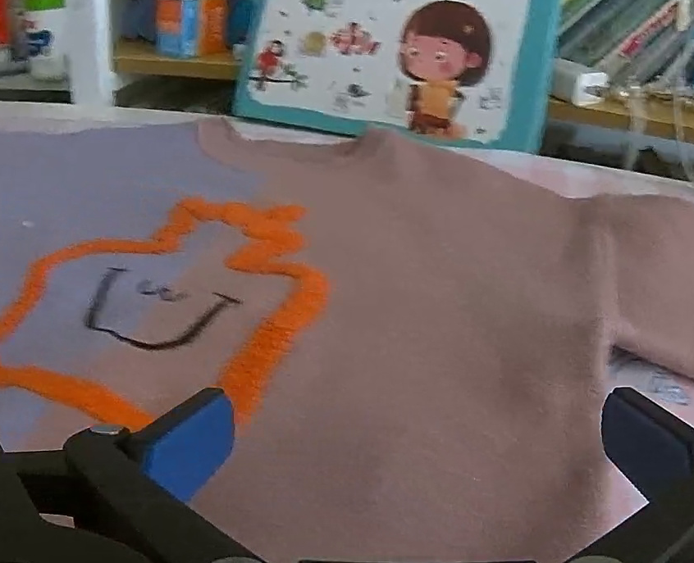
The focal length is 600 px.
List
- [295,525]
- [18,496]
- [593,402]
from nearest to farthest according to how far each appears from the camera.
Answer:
[18,496] < [295,525] < [593,402]

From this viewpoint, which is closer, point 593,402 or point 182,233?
point 593,402

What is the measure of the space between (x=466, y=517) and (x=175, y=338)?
0.14 m

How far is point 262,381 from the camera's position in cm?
22.6

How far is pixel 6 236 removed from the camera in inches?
12.16

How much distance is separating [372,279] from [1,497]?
23.0 centimetres

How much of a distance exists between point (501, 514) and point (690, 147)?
15.81 inches

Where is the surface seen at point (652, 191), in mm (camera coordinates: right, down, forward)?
(227, -66, 413)

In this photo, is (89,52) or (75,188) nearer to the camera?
(75,188)

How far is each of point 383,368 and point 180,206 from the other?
0.17 meters

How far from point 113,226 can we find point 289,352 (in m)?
0.15

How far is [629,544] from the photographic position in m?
0.06

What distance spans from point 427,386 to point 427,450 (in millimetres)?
33

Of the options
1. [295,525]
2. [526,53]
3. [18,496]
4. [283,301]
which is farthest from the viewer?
[526,53]

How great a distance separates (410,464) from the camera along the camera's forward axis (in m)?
0.19

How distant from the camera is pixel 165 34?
53.1 centimetres

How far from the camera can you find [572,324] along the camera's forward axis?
25.3 centimetres

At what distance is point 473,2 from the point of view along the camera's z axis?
428 millimetres

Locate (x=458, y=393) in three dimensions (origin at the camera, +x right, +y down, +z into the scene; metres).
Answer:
(0.041, 0.042, 0.222)

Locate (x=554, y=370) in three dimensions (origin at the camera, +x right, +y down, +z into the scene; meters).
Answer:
(0.079, 0.035, 0.225)

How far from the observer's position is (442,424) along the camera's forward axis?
8.21 inches

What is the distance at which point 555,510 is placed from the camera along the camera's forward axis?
17.5cm

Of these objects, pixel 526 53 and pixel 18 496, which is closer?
pixel 18 496
